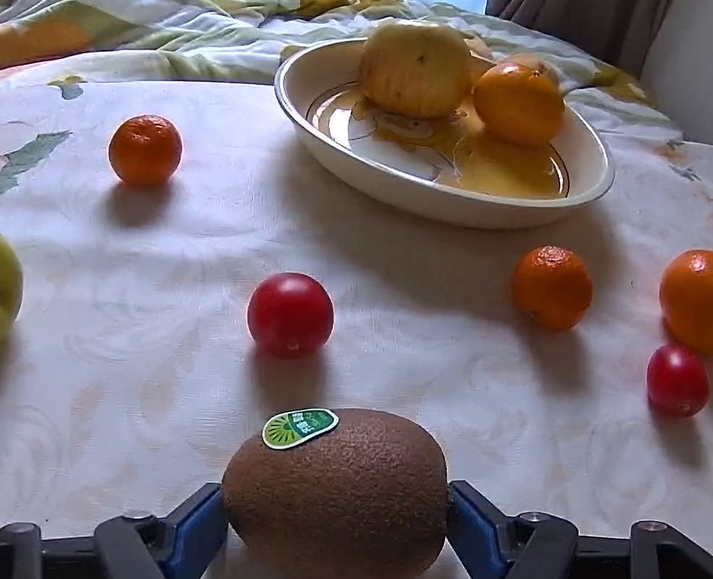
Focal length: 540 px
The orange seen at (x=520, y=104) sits 0.30 meters from the camera.
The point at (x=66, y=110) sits 0.31 meters from the camera.
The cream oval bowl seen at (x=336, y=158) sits 0.24 meters from the camera.
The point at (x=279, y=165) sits 0.28 meters from the camera.
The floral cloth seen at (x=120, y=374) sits 0.18 meters from the camera.
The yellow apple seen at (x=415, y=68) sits 0.29 meters from the camera.
